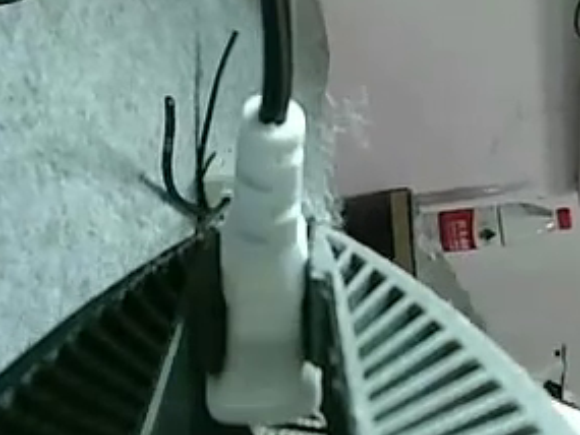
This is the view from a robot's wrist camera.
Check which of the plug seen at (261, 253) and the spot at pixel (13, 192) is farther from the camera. Farther: the spot at pixel (13, 192)
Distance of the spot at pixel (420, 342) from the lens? Approximately 10.6 centimeters.
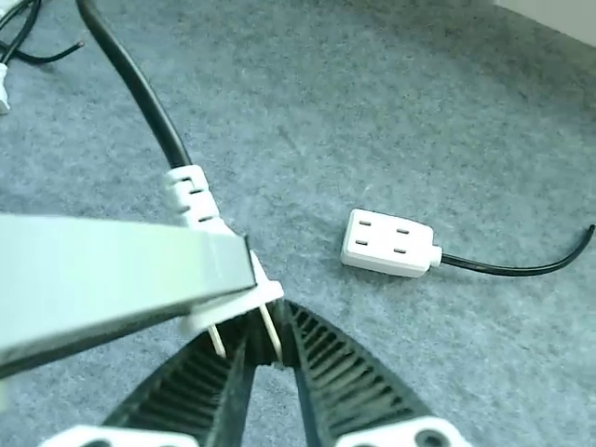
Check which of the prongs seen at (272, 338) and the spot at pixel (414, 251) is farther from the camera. Farther: the spot at pixel (414, 251)
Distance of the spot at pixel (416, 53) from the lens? Approximately 36.0 centimeters.
